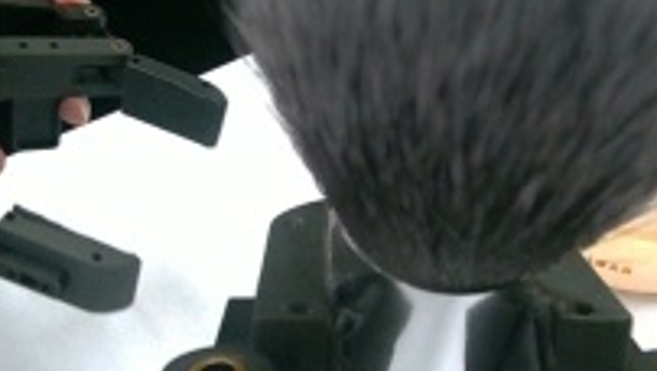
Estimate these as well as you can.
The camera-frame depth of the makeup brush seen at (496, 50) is 59 millimeters.
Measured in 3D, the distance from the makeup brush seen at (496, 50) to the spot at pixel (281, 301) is 36 millimeters.
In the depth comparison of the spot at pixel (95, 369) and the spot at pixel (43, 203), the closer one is the spot at pixel (95, 369).
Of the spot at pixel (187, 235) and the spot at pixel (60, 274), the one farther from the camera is the spot at pixel (187, 235).
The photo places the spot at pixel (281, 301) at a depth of 78 millimeters.
